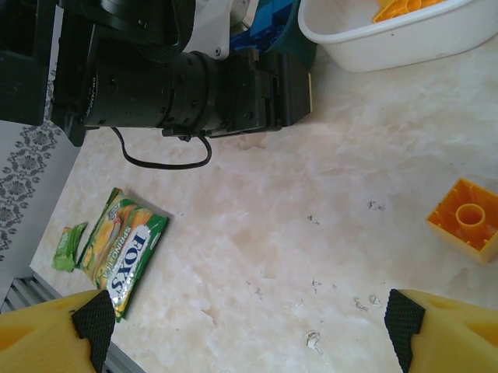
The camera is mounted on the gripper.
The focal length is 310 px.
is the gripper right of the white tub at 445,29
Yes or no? No.
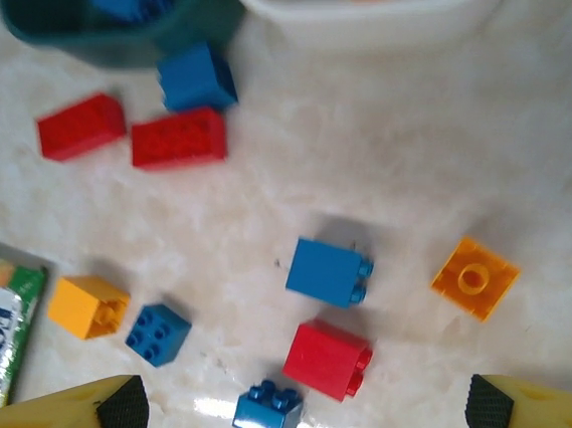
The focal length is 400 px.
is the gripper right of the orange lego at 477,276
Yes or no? No.
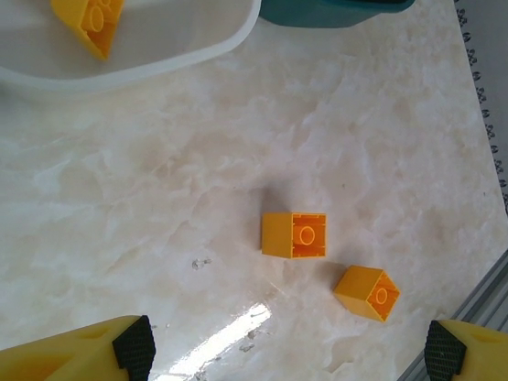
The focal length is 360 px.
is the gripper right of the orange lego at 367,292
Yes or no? No.
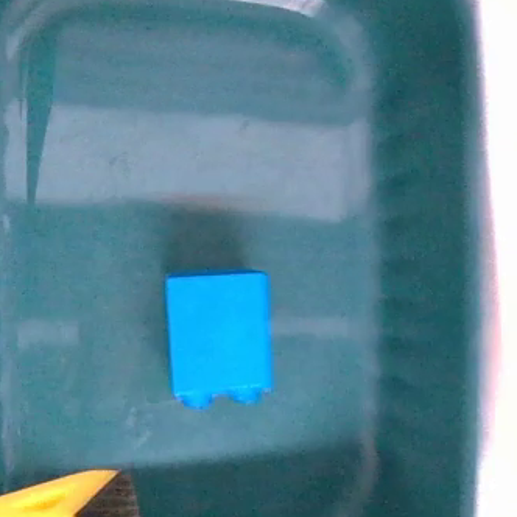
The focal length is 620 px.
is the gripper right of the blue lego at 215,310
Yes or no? Yes.
